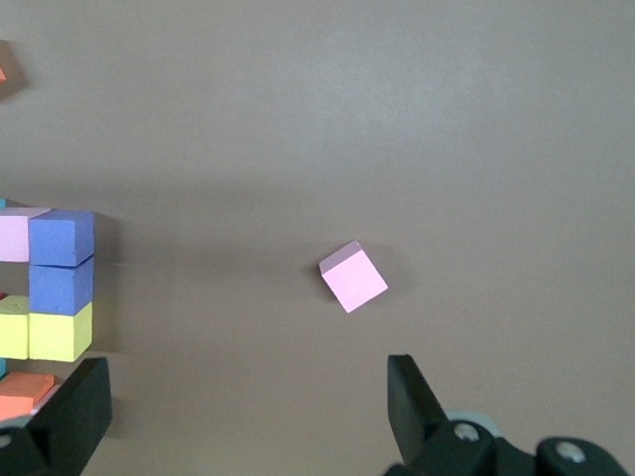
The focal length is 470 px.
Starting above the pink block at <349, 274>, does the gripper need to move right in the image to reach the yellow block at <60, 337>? no
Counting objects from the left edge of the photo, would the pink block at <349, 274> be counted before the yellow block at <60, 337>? no
